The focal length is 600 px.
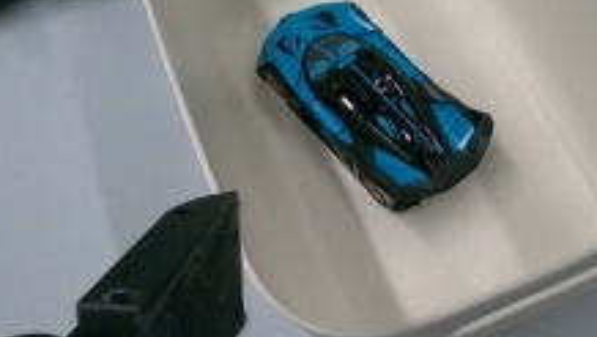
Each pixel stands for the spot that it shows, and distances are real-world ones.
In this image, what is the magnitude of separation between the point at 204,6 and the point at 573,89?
212mm

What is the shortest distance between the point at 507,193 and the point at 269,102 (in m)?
0.151

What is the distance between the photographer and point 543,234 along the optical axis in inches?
11.77

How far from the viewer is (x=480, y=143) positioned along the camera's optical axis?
11.39 inches

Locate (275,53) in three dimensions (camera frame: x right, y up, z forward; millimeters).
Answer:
(-12, 65, 345)

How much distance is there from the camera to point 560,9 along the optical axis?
0.299 m

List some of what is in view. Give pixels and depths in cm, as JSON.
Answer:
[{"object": "car", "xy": [376, 105], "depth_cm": 31.1}]

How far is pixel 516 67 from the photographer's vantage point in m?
0.340

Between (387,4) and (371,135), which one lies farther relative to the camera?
(387,4)

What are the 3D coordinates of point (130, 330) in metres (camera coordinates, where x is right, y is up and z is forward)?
(-0.018, -0.018, 0.068)

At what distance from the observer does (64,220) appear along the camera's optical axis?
0.356 m

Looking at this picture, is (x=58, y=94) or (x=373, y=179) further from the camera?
(x=58, y=94)

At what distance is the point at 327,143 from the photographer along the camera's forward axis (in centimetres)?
33.1

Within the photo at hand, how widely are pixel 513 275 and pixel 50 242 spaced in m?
0.255

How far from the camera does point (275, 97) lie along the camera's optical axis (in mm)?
368

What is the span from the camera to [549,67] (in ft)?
1.058

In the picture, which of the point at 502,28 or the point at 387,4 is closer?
the point at 502,28

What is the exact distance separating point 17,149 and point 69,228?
0.067 m
